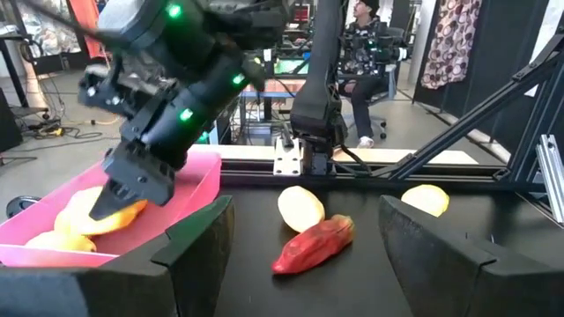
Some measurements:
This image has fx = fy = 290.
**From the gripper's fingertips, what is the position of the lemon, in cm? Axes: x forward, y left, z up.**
(28.2, -1.4, -4.7)

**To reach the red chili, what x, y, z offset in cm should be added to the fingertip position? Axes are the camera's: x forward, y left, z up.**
(23.3, -2.9, -8.1)

